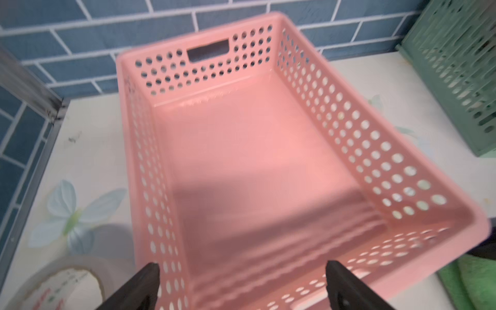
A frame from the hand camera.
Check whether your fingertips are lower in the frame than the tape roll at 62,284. No.
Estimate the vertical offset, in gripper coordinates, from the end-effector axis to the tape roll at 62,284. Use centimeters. It's 9.3cm down.
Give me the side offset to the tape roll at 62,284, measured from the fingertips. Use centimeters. Something like 18.2cm left.
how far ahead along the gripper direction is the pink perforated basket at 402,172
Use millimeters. The pink perforated basket at 402,172 is 82mm ahead.
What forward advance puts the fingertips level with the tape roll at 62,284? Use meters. Estimated 0.039m.
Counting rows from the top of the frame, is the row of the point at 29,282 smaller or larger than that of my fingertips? The row number is larger for the point at 29,282.
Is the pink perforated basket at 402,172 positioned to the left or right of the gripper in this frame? Right, judging by the image.
